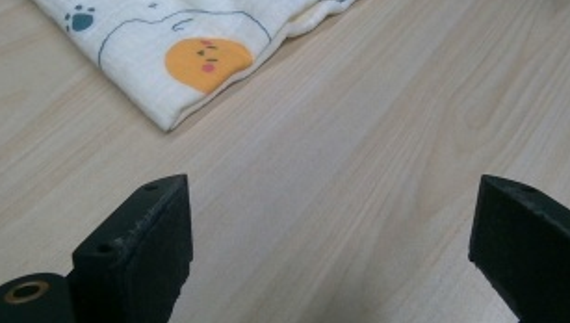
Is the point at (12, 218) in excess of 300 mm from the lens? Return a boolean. false
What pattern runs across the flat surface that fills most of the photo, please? Pale wood grain
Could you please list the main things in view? A printed cloth, a wooden surface, black gripper fingers
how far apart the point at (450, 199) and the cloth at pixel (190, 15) 142 mm
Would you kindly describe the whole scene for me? Two black gripper fingers are open over a light surface with a wood-grain look, and nothing is between them. At the upper left lies a white cloth printed with an orange shape that has a little face, a blue paw print and blue outlines.
